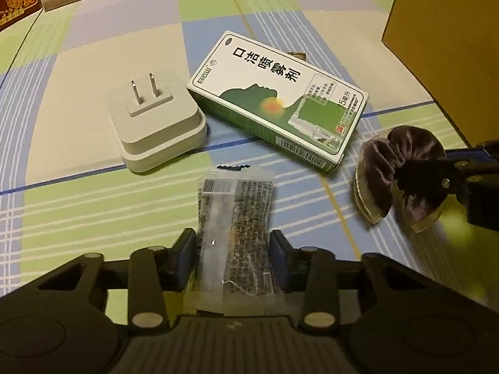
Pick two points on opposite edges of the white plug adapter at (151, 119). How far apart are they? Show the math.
Actual span ≈ 5.5 cm
Edge pixels: (116, 135), (194, 100)
Apparent span = √((194 - 116)² + (135 - 100)²) = 85 px
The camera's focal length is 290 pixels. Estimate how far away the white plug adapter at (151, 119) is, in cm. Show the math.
Distance = focal length · actual span / apparent span = 290 · 5.5 / 85 = 18.8 cm
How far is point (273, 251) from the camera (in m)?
0.126
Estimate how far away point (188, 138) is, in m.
0.189
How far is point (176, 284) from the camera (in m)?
0.096
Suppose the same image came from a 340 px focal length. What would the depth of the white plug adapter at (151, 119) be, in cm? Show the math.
Distance = focal length · actual span / apparent span = 340 · 5.5 / 85 = 22.0 cm
